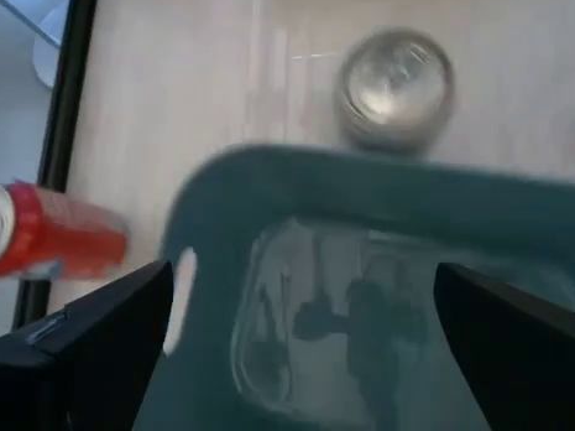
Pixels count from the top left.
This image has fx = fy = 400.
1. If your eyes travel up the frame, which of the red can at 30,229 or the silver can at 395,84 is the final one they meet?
the silver can
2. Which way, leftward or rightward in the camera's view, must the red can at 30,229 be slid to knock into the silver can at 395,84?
rightward
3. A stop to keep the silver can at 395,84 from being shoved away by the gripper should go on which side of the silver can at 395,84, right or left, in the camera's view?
right
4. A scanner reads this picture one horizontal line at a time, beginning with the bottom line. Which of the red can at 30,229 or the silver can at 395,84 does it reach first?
the red can
